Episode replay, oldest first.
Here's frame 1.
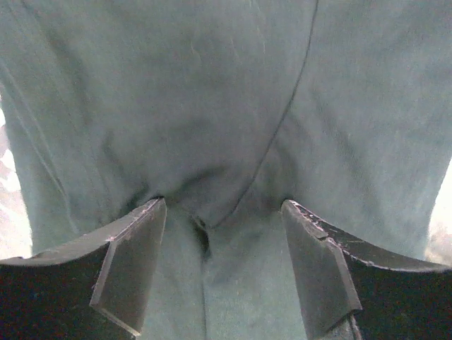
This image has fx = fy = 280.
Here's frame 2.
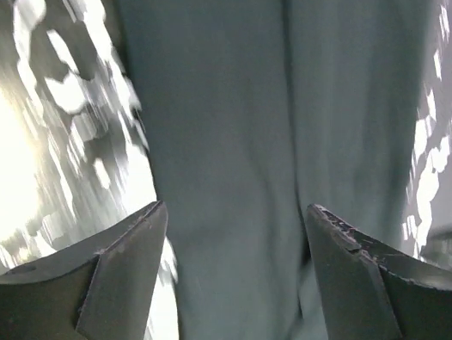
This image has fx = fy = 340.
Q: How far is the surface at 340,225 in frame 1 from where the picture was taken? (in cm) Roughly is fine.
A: That's 16 cm.
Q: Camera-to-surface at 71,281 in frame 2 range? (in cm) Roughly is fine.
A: Depth: 7 cm.
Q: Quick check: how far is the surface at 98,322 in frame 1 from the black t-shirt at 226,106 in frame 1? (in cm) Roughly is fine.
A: About 10 cm, straight-line.
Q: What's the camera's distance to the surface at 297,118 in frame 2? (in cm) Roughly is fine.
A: The surface at 297,118 in frame 2 sits about 24 cm away.
